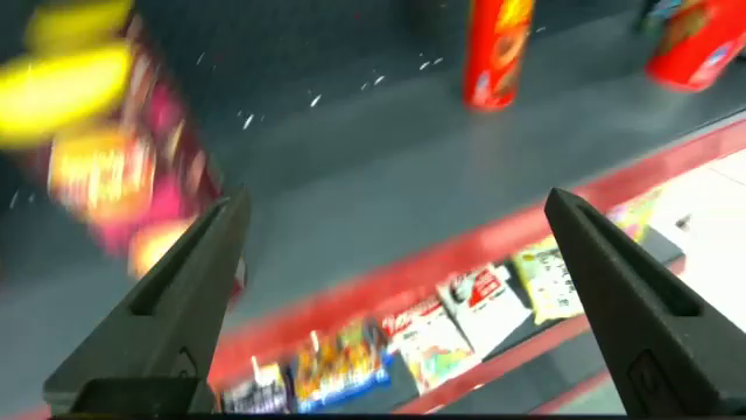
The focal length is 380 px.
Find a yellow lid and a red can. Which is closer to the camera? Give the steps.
Yellow lid: at (61, 88), depth ≈ 18.7 cm
Red can: at (487, 51), depth ≈ 43.7 cm
Comparison: 18.7 < 43.7
Closer: yellow lid
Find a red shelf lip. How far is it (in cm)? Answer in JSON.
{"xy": [389, 289], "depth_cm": 34.1}
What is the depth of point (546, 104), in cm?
48.1
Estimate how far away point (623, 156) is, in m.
0.40
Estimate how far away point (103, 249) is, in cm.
39.8
